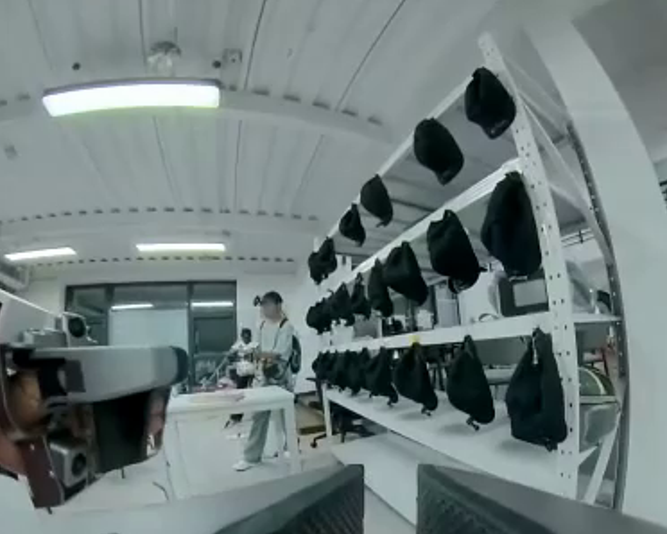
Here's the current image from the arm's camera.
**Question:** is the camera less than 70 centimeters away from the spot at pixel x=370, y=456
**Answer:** nope

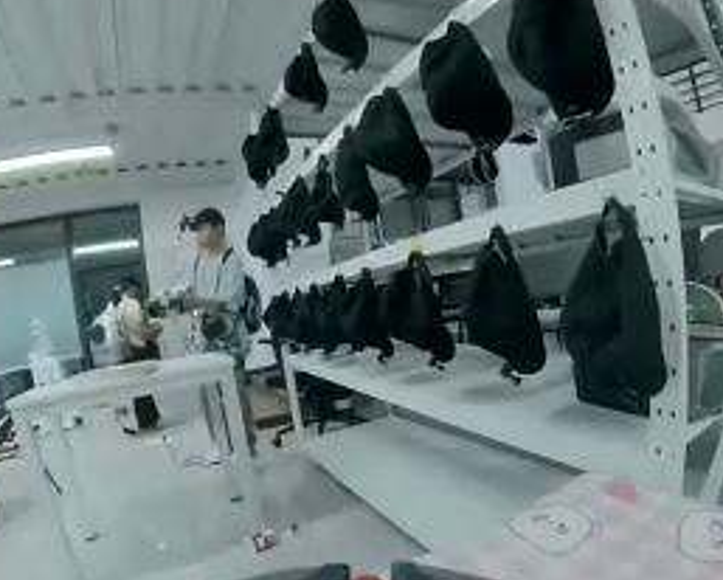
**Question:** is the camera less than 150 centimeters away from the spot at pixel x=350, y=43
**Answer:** yep

